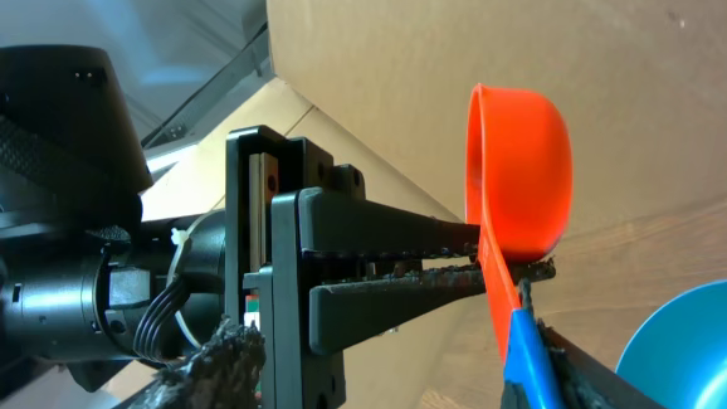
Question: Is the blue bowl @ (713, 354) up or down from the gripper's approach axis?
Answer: Down

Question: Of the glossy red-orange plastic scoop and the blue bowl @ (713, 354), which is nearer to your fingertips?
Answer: The glossy red-orange plastic scoop

